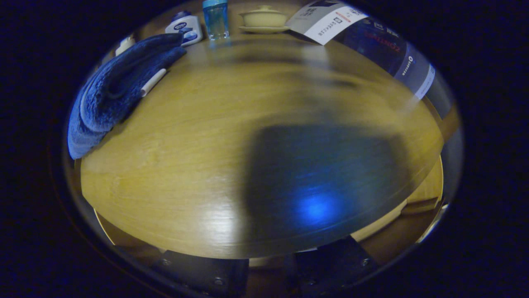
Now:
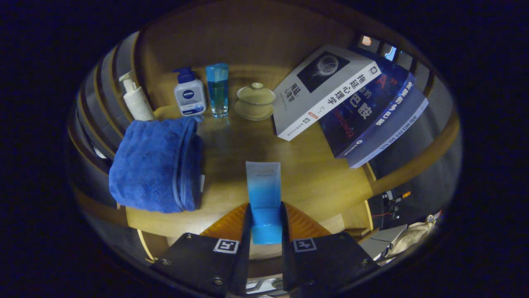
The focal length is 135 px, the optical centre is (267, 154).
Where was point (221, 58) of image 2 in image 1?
out of view
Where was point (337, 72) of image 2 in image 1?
out of view
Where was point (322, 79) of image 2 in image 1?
out of view
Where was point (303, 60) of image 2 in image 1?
out of view
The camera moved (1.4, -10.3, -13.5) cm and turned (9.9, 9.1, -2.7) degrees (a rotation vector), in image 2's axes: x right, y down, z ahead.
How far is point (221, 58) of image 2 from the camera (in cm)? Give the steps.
In image 1: out of view, so can't triangulate
Estimated depth ≈ 20.7 cm
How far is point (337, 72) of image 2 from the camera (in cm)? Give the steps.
In image 1: out of view, so can't triangulate
Estimated depth ≈ 15.7 cm
